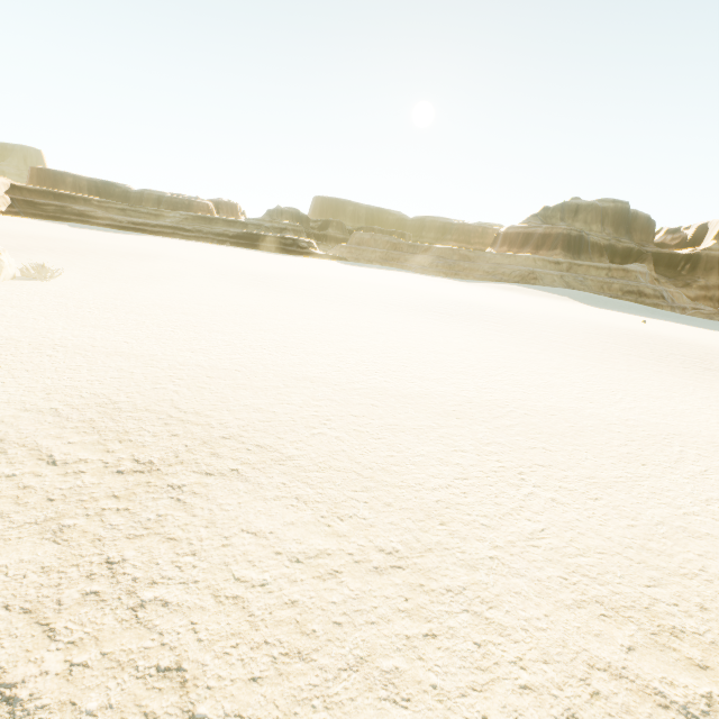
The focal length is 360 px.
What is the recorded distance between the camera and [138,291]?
18.0 metres

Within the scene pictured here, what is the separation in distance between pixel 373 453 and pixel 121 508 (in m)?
3.69

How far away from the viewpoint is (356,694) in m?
2.83

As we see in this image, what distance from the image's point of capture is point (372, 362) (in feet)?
38.3

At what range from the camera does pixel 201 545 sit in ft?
13.0

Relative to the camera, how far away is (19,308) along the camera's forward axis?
12133mm

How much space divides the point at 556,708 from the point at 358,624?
1707mm

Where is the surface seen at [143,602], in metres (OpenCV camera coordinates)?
(-1.98, 2.22, 3.29)

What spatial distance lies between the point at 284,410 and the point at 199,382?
7.62ft

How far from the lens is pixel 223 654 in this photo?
297cm

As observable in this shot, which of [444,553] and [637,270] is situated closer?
[444,553]

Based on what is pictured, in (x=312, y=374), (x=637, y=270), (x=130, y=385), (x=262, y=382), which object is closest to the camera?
(x=130, y=385)

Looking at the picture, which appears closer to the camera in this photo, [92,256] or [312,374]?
[312,374]

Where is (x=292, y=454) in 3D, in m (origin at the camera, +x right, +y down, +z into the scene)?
(-1.10, 1.57, 5.93)

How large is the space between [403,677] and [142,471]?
13.5 feet

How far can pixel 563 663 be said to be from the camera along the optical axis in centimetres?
328

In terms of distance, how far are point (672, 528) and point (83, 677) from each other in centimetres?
730

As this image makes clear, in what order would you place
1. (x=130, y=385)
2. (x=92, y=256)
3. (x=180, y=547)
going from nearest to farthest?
(x=180, y=547) → (x=130, y=385) → (x=92, y=256)

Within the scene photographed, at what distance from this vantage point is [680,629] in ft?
12.4

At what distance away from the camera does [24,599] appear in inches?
125

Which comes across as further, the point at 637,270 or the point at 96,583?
the point at 637,270

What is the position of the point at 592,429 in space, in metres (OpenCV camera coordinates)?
(5.65, 1.70, 8.72)

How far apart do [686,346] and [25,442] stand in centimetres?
3635
